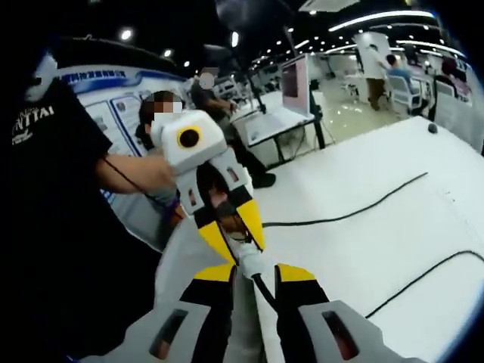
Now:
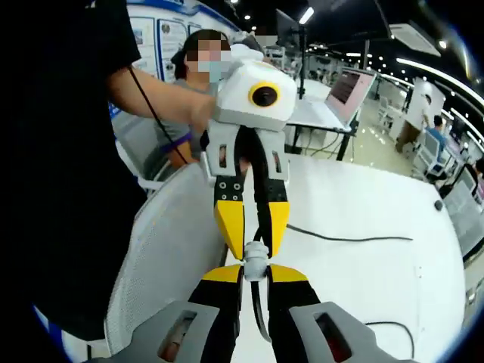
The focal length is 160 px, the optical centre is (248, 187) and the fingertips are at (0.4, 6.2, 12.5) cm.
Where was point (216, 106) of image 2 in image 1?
[169, 164]
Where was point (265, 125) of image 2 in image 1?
[210, 155]
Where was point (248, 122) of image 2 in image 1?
[197, 161]
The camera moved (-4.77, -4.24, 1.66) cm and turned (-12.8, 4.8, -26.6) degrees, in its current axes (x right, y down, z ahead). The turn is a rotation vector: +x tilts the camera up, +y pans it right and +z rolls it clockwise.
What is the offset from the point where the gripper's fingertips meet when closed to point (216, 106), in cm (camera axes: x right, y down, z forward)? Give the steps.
Same point in image 1: (169, 164)
Lens distortion: too large to triangulate
Depth by eye ≈ 13.2 cm
Right of the camera ≈ -3.0 cm
Down from the camera ≈ -7.5 cm
Offset = (right, down, depth) − fingertips = (-3.0, -7.5, 13.2) − (0.4, 6.2, 12.5) = (-3.4, -13.7, 0.7) cm
If I closed now, would that point be between the fingertips? no
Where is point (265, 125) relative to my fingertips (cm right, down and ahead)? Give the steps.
Same point in image 1: (210, 155)
Lens distortion: small
With the camera's turn undone = (210, 155) rotated by (12.8, -4.8, 26.6) degrees = (221, 97)
Parallax in x = 221 − 265 = -44 px
Pixels from centre = 221 − 248 = -27 px
Depth = (focal length × move right − pixels from centre × move ahead) ÷ parallax = (160 × (-4.77) − (-27) × 1.66) ÷ (-44) = (-763.2 − (-44.82)) ÷ (-44) = -718.38 ÷ (-44) = 16.3 cm
Right of the camera ≈ 1.8 cm
Down from the camera ≈ -6.7 cm
Offset = (right, down, depth) − fingertips = (1.8, -6.7, 16.3) − (0.4, 6.2, 12.5) = (1.4, -12.9, 3.8) cm
If I closed now, would that point be between the fingertips? no
